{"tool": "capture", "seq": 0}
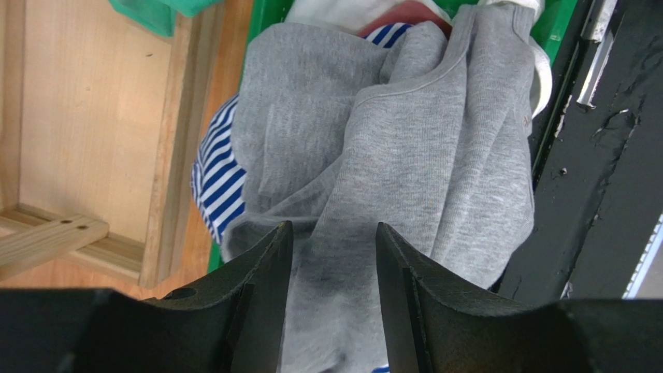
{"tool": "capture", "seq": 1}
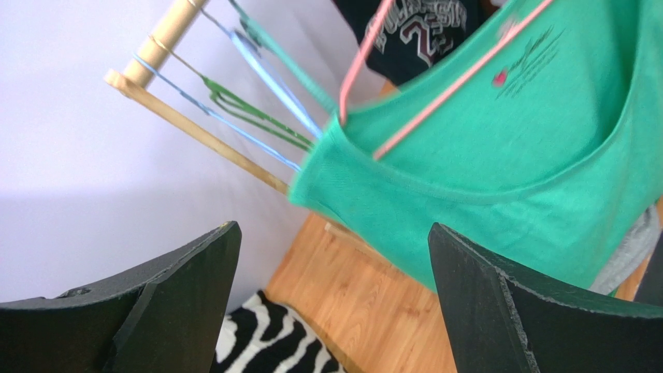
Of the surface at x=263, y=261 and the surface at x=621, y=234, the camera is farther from the surface at x=263, y=261.
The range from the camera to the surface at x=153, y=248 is 720 millimetres.
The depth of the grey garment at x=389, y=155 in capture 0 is 159 millimetres.
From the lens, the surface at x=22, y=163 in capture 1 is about 558 millimetres away.
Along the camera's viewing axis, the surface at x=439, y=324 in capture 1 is 609 millimetres out.
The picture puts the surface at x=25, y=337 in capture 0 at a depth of 31 millimetres.
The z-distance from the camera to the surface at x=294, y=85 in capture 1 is 846 millimetres.
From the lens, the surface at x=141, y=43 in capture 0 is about 357 millimetres away.
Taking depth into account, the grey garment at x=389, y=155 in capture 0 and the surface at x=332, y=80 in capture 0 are 83 millimetres apart.
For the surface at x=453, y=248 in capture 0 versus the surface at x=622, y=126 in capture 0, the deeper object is the surface at x=622, y=126 in capture 0.
